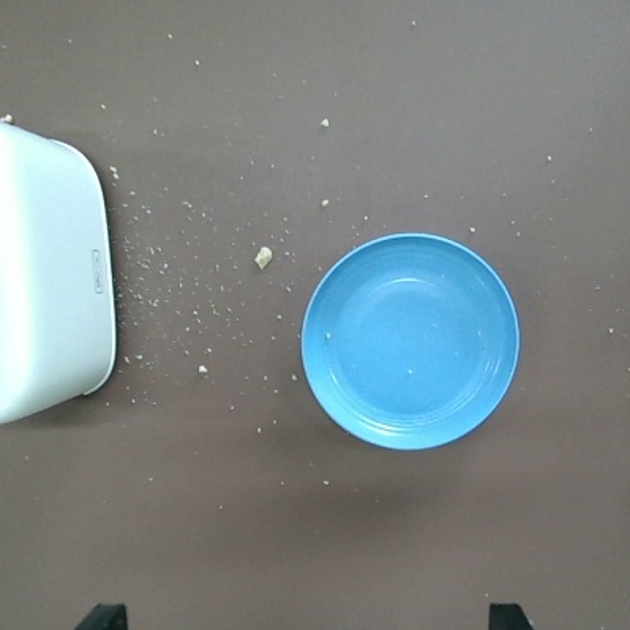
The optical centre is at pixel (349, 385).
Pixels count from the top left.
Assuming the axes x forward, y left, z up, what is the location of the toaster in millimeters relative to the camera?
[412, 235, 122]
